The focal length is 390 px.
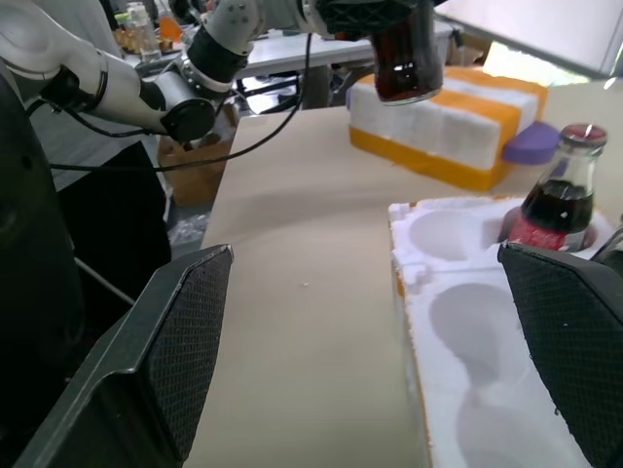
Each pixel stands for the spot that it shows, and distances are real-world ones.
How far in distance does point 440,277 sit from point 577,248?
0.115 m

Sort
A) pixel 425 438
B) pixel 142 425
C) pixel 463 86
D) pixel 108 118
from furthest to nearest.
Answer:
pixel 463 86, pixel 108 118, pixel 425 438, pixel 142 425

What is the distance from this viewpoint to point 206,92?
0.447m

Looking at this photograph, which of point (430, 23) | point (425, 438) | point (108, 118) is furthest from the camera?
point (108, 118)

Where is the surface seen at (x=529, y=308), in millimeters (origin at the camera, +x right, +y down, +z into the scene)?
(51, 18, 88)

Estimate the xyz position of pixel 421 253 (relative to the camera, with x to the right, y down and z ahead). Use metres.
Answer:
(0.095, 0.018, 0.319)

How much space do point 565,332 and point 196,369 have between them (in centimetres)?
7.2

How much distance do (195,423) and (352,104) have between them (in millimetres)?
605

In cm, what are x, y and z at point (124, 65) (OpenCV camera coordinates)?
(-18.9, -17.1, 39.1)

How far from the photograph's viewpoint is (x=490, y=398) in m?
0.236

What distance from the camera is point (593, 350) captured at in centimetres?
6.6

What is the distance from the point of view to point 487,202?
34.8 cm

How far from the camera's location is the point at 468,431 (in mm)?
213

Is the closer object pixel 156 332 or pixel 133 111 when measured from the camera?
pixel 156 332

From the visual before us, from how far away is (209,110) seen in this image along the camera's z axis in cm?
45.7

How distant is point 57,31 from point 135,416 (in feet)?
1.251

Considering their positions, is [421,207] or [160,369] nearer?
[160,369]

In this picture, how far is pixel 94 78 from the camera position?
0.360m

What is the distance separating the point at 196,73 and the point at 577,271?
0.443 m

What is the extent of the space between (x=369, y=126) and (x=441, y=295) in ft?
1.290

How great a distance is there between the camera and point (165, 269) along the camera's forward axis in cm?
7.7

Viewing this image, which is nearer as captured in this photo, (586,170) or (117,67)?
(586,170)

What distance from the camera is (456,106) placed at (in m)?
0.517
